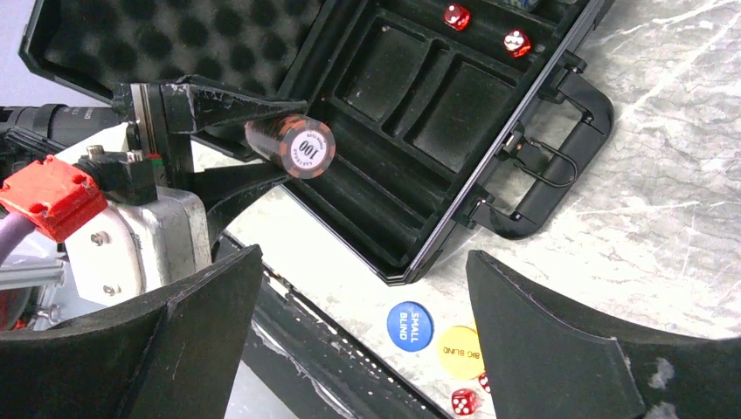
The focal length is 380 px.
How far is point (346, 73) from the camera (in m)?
0.414
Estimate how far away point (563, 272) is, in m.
0.320
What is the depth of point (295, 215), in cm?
46.0
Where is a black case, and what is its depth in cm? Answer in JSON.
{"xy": [423, 96], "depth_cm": 38.0}
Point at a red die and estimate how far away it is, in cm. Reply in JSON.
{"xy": [464, 399], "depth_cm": 34.1}
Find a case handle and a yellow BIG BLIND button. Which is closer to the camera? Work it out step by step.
Case handle: at (515, 226), depth ≈ 31.8 cm
Yellow BIG BLIND button: at (459, 348), depth ≈ 35.5 cm
Comparison: 31.8 < 35.5
Answer: case handle
